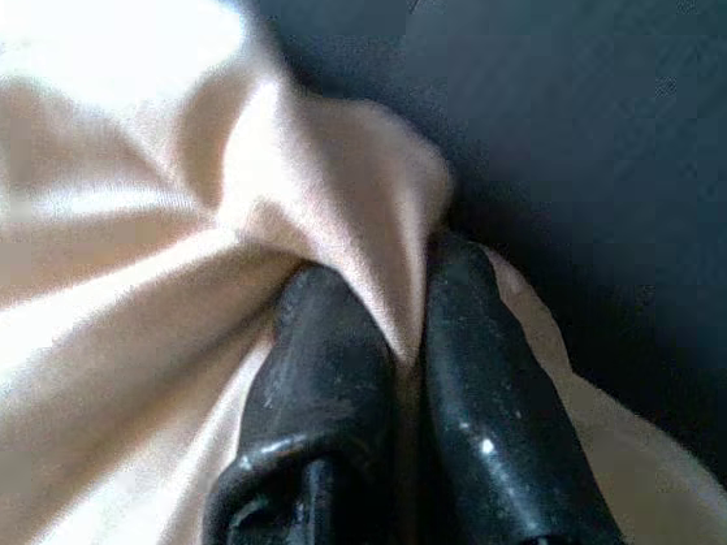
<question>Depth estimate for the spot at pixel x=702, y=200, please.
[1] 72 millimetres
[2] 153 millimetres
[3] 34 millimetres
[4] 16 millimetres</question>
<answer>2</answer>
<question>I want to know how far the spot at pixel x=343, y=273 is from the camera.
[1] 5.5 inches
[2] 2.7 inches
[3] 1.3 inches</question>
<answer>2</answer>
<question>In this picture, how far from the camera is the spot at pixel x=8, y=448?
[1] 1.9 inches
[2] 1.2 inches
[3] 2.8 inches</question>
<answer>3</answer>
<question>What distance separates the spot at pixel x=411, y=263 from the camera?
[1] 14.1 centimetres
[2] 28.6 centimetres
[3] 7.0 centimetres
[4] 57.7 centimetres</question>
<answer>3</answer>
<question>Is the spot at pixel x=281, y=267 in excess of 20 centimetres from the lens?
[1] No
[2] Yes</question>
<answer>1</answer>
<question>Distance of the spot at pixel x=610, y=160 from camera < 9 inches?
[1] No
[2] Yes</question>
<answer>2</answer>
